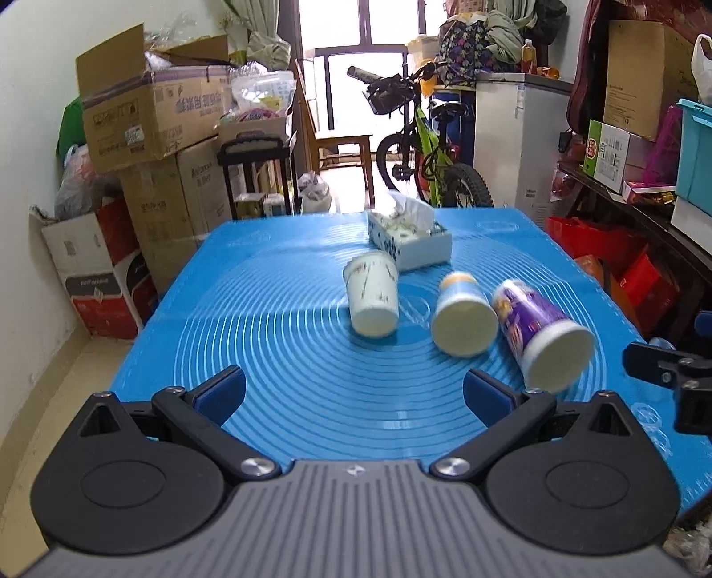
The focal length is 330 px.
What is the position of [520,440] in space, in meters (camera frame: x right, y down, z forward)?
(0.040, 0.037, 0.068)

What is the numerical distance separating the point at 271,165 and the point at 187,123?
79.9cm

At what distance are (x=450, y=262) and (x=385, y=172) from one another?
151.2 cm

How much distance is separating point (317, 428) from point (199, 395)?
0.640ft

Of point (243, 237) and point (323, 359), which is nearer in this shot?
point (323, 359)

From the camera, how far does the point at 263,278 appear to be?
19.40 inches

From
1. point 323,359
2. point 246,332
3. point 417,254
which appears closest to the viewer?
point 323,359

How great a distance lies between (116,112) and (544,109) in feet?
5.10

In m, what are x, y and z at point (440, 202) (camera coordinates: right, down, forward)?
(0.286, -0.297, 1.083)

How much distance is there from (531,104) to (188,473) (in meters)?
1.57

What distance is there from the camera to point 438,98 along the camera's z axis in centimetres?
200.6

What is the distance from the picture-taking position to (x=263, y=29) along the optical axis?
1339 millimetres

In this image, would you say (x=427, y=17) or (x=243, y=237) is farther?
(x=427, y=17)

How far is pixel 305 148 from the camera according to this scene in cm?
196.7

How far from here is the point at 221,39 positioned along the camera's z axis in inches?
32.87

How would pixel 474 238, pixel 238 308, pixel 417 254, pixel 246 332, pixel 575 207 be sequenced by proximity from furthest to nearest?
pixel 575 207
pixel 474 238
pixel 417 254
pixel 238 308
pixel 246 332

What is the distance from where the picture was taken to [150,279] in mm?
995

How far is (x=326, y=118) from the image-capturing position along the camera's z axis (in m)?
2.82

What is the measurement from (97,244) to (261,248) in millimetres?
674

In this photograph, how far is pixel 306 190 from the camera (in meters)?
1.75

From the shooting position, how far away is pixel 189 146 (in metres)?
0.77

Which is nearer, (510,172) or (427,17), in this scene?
(510,172)

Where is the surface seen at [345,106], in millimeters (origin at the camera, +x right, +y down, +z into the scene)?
(-105, -1708, 2750)
